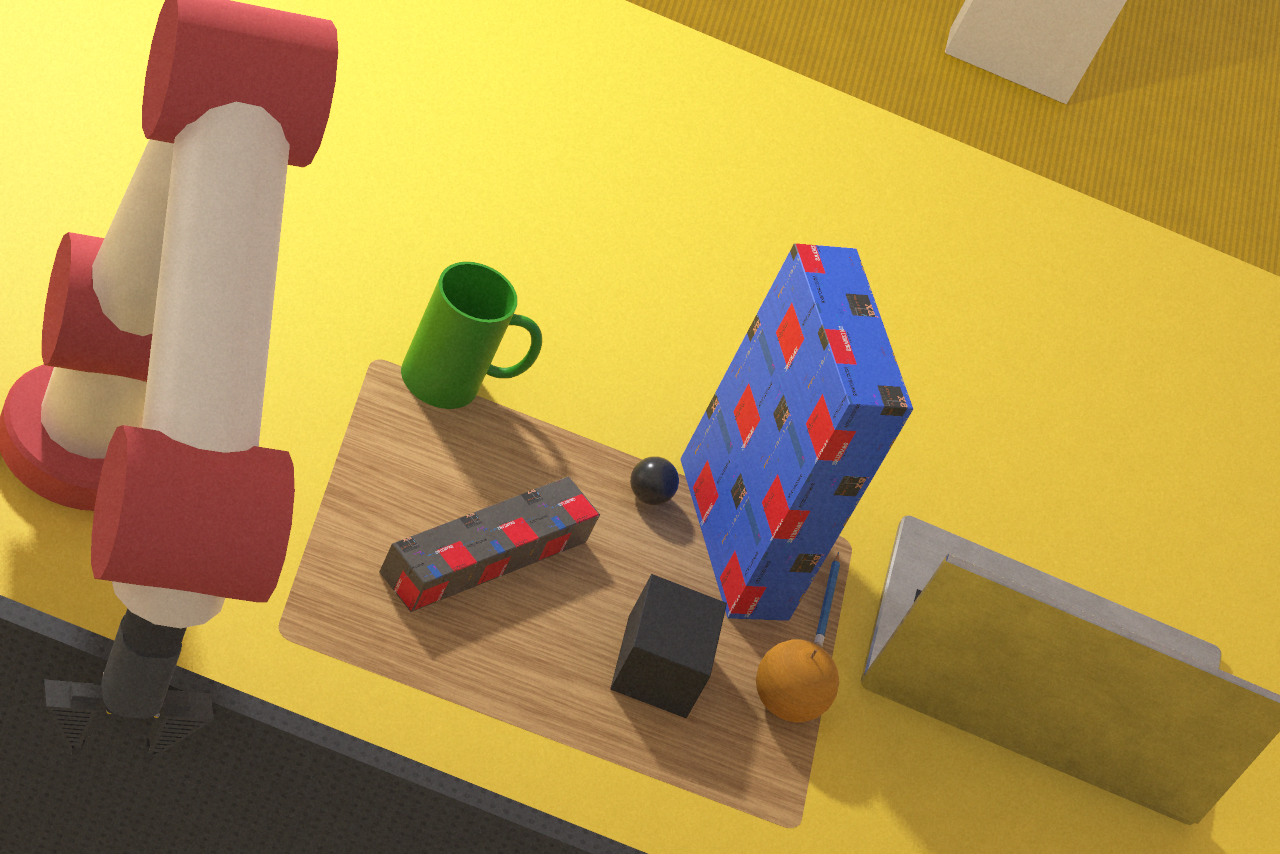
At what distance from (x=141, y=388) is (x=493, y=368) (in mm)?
389

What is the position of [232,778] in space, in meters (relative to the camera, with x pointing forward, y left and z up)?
(2.632, 0.303, -0.261)

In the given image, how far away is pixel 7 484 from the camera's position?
9.439 feet

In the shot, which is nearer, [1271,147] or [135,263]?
[135,263]

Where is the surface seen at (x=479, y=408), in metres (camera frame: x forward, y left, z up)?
(3.119, 0.141, 0.016)

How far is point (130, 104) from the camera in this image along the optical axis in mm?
3227

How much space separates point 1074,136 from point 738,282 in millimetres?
1997

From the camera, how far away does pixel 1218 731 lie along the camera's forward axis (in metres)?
2.965

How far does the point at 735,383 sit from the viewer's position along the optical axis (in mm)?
3063

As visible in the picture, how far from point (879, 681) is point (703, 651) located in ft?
0.611

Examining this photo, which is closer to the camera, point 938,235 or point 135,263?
point 135,263

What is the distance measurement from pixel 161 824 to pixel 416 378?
558 millimetres

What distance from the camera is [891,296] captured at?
341.2cm

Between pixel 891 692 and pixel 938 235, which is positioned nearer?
pixel 891 692

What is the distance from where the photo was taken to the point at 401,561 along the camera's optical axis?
2921 mm

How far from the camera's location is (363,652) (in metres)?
2.887

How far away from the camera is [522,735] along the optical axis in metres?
2.886
